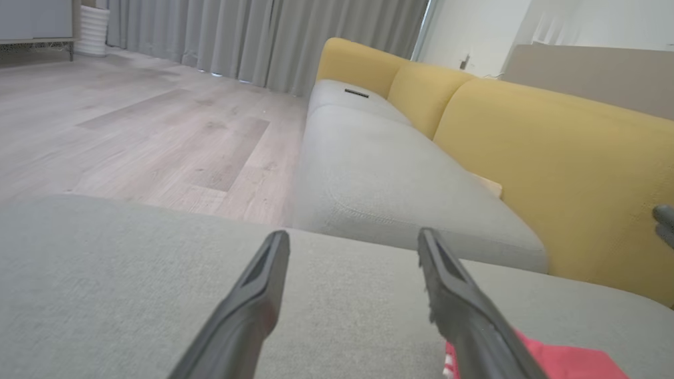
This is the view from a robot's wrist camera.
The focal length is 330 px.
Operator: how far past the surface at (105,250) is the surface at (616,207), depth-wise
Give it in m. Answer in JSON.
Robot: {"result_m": 0.34}
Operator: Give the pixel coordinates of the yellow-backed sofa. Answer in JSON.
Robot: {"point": [591, 176]}
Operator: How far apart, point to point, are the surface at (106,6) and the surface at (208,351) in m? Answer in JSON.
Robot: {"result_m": 4.22}
